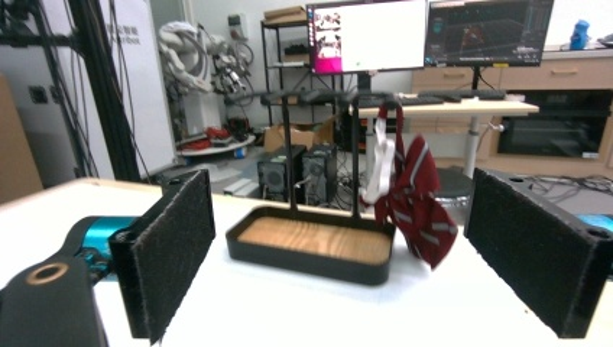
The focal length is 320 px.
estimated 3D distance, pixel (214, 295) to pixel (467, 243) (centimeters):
30.6
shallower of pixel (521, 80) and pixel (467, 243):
pixel (467, 243)
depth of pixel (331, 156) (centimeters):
192.9
